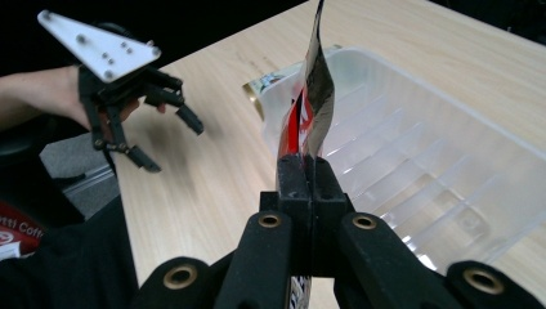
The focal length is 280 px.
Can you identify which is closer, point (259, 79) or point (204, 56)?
point (259, 79)

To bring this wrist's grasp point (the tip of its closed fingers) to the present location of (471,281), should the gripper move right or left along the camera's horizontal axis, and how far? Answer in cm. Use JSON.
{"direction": "right", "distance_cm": 2.9}

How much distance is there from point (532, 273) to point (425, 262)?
81 millimetres

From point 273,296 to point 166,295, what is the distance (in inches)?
0.77

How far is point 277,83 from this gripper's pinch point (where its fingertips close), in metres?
0.206

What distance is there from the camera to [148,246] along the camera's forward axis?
31.6cm

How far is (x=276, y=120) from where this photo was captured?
32.6cm

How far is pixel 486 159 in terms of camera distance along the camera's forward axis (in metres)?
0.237

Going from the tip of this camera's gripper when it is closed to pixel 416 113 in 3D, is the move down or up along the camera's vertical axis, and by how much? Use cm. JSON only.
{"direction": "up", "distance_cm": 4.7}

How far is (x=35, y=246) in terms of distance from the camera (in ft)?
3.541

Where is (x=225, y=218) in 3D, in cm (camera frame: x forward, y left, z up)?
(31.8, 5.3, -7.3)

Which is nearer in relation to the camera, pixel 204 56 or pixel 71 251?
pixel 71 251

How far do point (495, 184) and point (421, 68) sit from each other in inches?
8.79

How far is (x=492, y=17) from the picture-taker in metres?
1.158

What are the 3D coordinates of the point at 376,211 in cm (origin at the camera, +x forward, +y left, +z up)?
(28.8, -10.7, -5.9)

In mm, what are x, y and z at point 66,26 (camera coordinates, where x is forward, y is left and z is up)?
(247, 183, 114)

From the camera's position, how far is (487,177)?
0.243 m

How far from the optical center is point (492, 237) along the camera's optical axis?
0.835ft

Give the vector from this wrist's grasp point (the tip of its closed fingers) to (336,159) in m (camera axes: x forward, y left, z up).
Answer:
(0.220, -0.067, 0.001)

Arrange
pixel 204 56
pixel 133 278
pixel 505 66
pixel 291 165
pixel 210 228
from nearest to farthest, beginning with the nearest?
pixel 291 165 < pixel 210 228 < pixel 133 278 < pixel 505 66 < pixel 204 56

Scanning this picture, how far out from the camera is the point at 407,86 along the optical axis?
274 millimetres

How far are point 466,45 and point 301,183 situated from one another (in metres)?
0.466

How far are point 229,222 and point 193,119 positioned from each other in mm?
133

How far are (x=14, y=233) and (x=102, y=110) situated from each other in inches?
43.22

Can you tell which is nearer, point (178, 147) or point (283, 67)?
point (178, 147)

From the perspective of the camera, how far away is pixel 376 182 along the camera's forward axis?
0.307 meters

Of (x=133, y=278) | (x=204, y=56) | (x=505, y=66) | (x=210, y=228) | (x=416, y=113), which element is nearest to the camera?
(x=416, y=113)
